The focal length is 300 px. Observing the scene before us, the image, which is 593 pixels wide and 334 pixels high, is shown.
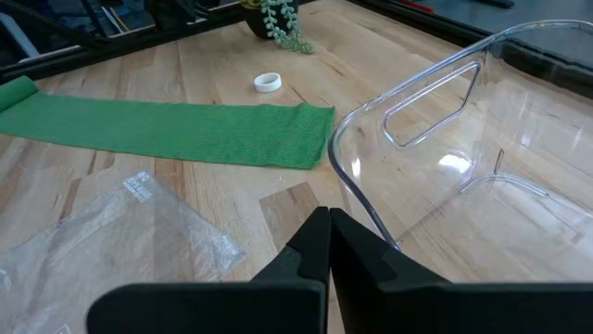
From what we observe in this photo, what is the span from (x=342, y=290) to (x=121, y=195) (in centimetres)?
26.9

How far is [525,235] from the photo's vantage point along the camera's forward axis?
0.624ft

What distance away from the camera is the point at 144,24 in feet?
2.112

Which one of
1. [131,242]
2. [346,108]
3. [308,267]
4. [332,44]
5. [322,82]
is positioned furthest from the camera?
[332,44]

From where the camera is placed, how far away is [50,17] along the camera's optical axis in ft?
1.792

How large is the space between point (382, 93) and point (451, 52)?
13.4 centimetres

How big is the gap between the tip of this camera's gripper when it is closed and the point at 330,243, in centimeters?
2.8

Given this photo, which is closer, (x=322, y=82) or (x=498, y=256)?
(x=498, y=256)

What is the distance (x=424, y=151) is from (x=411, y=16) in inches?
12.63

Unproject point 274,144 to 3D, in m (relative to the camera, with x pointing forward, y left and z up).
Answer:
(0.299, 0.027, 0.024)

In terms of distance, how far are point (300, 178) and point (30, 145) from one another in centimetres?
37.5

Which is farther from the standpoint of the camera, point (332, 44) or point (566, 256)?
point (332, 44)

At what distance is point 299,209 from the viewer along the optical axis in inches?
9.25

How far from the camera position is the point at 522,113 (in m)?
0.279

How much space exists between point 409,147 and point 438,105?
0.077 m

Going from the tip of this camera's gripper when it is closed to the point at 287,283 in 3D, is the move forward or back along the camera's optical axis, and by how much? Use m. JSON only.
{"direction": "back", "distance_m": 0.073}

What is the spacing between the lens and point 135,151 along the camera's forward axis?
1.087ft

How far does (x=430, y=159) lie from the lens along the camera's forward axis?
0.829 ft

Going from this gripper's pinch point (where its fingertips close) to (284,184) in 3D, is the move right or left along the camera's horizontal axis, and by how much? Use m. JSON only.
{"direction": "left", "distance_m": 0.025}

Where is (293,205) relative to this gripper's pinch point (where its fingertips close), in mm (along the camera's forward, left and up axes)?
(130, 17, -11)

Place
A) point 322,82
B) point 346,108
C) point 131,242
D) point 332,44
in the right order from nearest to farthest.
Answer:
point 131,242
point 346,108
point 322,82
point 332,44

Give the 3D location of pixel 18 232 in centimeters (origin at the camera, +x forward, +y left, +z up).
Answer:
(26.6, 25.4, -5.7)

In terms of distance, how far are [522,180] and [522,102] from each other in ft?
0.371

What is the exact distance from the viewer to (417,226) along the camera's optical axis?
0.680ft

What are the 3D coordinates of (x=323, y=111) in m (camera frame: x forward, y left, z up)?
(0.329, -0.025, 0.062)

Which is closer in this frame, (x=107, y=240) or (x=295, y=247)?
(x=295, y=247)

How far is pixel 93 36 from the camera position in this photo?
1.886 feet
